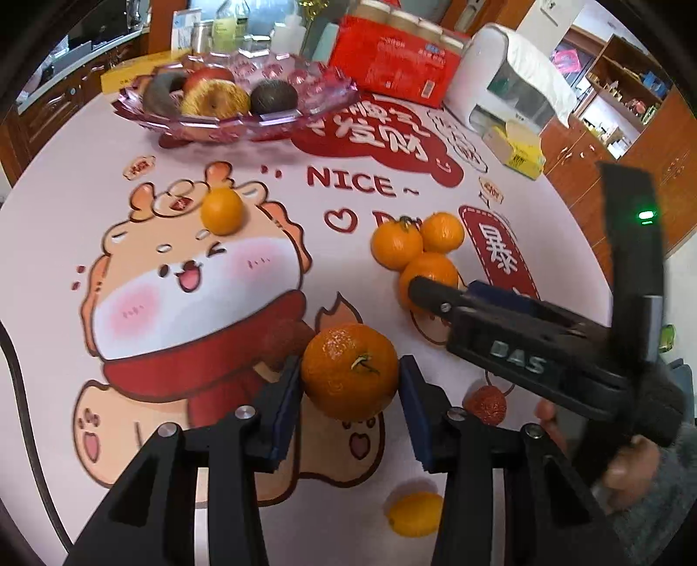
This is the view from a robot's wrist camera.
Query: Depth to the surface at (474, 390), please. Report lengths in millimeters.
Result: The camera is 183 mm from the surface at (474, 390).
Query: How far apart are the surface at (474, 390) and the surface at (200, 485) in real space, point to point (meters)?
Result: 0.198 m or so.
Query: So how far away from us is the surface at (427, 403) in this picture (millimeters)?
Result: It's roughly 89 mm from the lens.
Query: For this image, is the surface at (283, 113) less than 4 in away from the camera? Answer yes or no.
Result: no
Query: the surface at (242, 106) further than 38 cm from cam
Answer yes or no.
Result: no
